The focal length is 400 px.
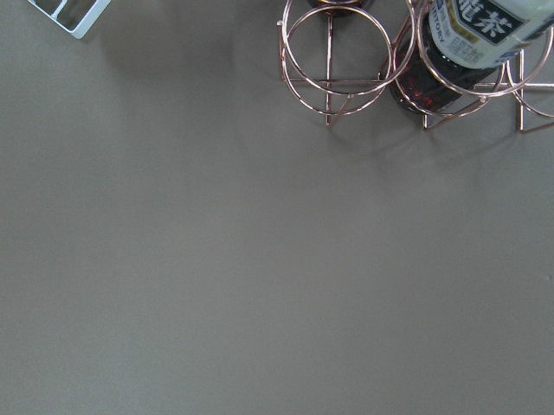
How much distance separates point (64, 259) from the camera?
37.9cm

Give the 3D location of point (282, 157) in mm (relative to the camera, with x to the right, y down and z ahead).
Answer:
(5, -49, 375)

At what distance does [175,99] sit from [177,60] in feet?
0.123

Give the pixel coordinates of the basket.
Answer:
[330, 86]

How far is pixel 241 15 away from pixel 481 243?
30.7 cm

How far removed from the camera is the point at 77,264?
0.379 m

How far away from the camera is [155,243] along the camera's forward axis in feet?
1.238

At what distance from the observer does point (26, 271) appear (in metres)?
0.380

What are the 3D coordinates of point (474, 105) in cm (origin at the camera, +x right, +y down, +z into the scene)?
(16.4, -8.6, 33.4)

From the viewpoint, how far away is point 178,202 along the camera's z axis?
37.7 cm

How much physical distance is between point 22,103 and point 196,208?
0.637 feet

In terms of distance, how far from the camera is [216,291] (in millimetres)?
376

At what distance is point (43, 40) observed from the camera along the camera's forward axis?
380 millimetres

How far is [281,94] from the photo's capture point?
37.5 centimetres

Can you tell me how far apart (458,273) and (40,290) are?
0.391 m
